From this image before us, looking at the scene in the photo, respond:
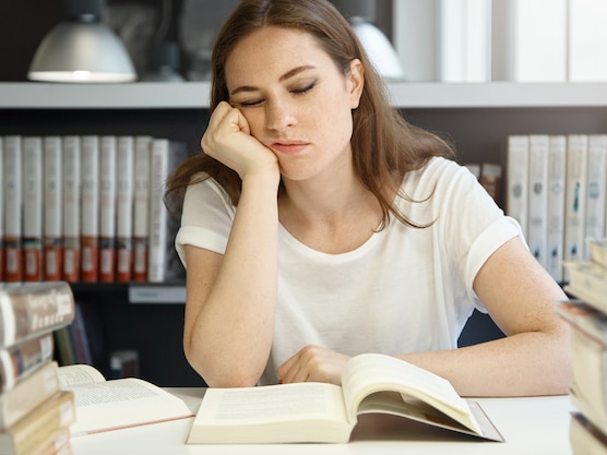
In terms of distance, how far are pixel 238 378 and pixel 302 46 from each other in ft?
1.81

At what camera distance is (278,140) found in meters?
1.62

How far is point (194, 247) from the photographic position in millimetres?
1662

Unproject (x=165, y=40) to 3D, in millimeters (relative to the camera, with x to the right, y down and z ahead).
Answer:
(-400, -541, 2861)

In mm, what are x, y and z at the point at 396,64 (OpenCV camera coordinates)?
(233, -405, 2458)

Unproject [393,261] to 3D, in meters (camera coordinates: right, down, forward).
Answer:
(0.16, 0.06, 1.71)

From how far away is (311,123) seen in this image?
1.59m

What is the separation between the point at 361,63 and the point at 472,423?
0.86 m

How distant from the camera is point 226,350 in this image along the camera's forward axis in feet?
4.85

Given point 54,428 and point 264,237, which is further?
point 264,237

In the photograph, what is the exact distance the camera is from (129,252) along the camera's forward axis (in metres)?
2.54

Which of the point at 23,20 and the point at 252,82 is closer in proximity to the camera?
the point at 252,82

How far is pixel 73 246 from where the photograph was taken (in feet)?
8.31

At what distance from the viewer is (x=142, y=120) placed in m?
2.78

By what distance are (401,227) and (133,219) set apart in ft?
3.31

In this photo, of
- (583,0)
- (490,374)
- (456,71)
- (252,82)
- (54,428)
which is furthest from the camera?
(456,71)

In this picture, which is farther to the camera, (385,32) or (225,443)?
(385,32)

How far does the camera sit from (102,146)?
253cm

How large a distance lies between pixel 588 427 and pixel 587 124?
1.90 metres

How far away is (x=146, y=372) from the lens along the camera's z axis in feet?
9.40

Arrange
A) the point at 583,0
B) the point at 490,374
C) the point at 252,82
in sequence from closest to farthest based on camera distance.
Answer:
the point at 490,374, the point at 252,82, the point at 583,0

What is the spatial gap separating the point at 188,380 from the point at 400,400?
1762 mm

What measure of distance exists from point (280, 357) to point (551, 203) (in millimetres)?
1032
